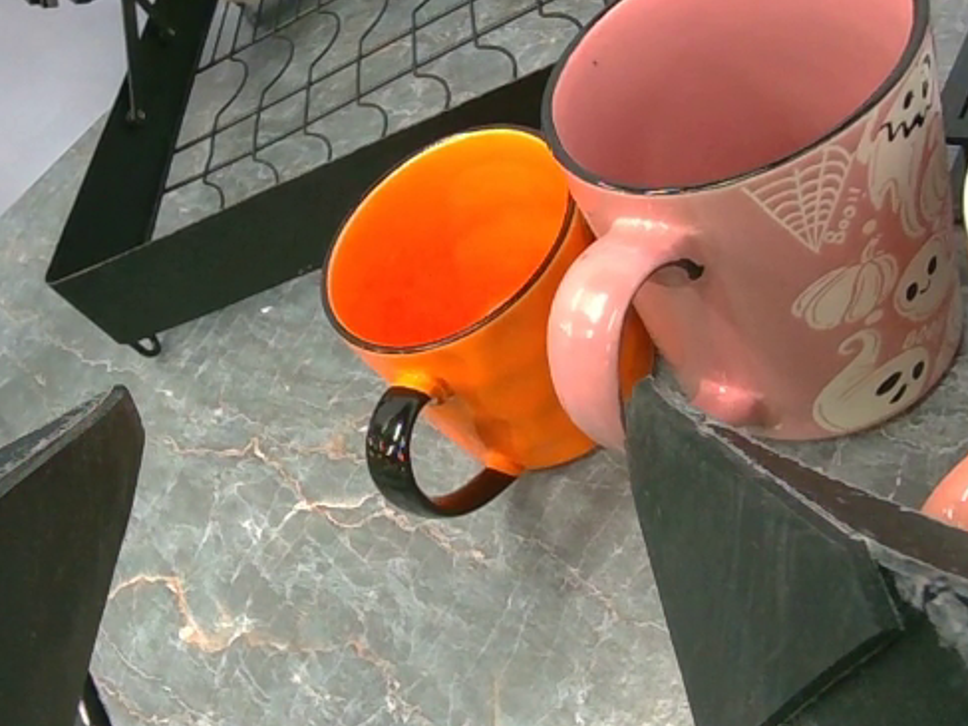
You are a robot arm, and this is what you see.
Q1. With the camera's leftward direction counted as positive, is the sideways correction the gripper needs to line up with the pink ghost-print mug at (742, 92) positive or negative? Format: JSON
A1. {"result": "negative"}

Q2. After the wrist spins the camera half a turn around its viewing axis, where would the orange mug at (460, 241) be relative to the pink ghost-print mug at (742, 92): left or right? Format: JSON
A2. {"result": "right"}

